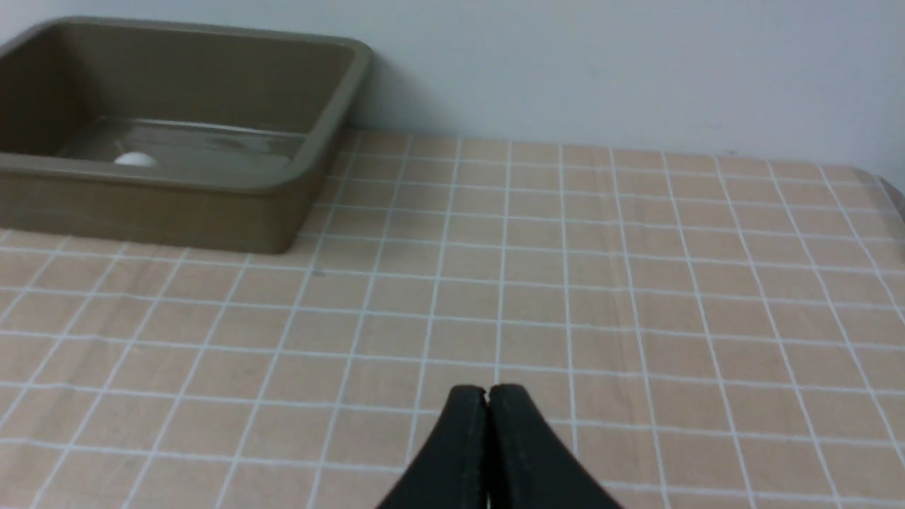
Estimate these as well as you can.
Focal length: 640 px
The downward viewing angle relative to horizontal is 42 degrees.
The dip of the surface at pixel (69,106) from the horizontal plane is 82 degrees.
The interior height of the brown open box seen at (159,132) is 8.9 cm.
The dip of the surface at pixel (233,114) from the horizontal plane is 85 degrees.
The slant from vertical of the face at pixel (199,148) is 89 degrees.
